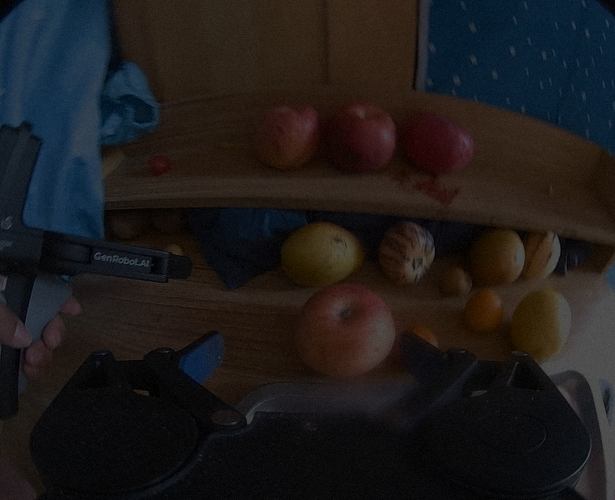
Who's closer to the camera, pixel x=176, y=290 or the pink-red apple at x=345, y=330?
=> the pink-red apple at x=345, y=330
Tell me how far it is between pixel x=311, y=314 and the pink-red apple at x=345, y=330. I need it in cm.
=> 2.4 centimeters
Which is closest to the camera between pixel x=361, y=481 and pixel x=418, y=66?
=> pixel x=361, y=481
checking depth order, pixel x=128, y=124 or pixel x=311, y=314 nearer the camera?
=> pixel x=311, y=314
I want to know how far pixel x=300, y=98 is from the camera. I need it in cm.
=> 26.6 centimeters
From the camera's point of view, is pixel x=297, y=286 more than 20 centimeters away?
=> yep
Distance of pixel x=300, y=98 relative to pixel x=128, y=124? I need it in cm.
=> 19.7 centimeters
